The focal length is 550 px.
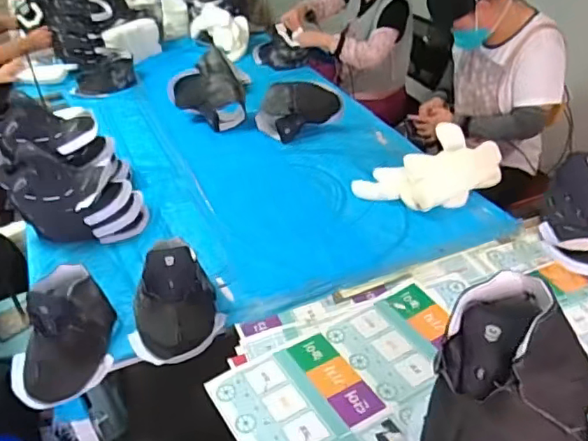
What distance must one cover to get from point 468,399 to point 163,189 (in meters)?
1.190

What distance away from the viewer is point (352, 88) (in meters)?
2.549

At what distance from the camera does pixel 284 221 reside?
1.523m

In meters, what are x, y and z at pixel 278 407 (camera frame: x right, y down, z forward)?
(-0.030, 0.353, 1.036)

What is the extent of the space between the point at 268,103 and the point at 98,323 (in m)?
0.958

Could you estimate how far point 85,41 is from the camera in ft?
7.962

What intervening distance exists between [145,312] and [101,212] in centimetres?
40.3

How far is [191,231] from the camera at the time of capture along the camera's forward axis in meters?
1.485

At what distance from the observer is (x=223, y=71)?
203.5 cm

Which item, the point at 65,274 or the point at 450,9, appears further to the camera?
the point at 450,9

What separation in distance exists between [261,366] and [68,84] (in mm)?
1751

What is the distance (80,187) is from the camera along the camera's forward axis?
1414 mm

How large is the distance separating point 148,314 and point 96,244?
1.311ft

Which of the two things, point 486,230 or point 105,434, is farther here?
point 105,434

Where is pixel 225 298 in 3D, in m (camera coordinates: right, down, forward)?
(-0.158, 0.178, 1.260)

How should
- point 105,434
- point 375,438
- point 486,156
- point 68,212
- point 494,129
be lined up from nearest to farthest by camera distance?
point 375,438, point 68,212, point 486,156, point 105,434, point 494,129

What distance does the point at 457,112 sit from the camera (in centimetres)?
205.3

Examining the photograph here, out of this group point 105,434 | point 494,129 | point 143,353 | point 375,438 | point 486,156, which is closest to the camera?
point 375,438

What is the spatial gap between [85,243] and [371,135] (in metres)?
1.011

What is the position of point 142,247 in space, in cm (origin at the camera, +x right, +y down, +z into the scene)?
(-40.3, 7.1, 145.1)

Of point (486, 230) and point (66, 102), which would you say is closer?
point (486, 230)

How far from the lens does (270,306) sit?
125.0cm

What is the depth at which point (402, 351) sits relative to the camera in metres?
1.133
